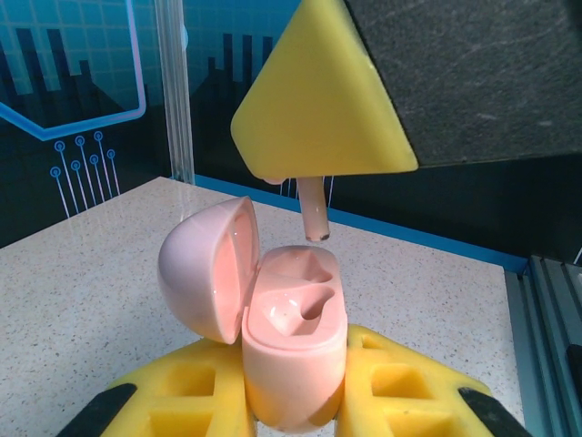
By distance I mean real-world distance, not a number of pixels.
Based on this photo, what's the distance between pixel 43,76 and pixel 31,59? Roughly is fine. Answer: 3 cm
Let me check the distance from pixel 390,328 to pixel 526,363. Roughly is fine. Answer: 16 cm
Pixel 526,363 or pixel 24,206: which one is nearer the camera? Answer: pixel 526,363
Which has the lower depth value, pixel 31,59 or pixel 265,309? Answer: pixel 265,309
Quick one: pixel 390,328 or pixel 43,76, which is farther out from the camera? Answer: pixel 43,76
Give me the range from the camera to pixel 66,57. Roughly is fine. Answer: 55 cm
If you stretched a string from pixel 66,57 straight to pixel 265,309, how long would it be? Roughly is fine. Answer: 66 cm
